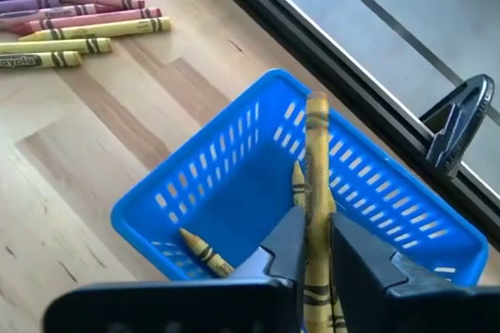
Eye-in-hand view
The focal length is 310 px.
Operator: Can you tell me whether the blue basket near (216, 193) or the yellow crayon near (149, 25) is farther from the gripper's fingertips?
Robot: The yellow crayon
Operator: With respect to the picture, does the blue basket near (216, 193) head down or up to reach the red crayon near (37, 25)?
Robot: Up
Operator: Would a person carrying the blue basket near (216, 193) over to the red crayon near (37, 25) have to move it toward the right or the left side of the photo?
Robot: Left
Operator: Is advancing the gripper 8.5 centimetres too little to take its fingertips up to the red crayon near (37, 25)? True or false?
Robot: True
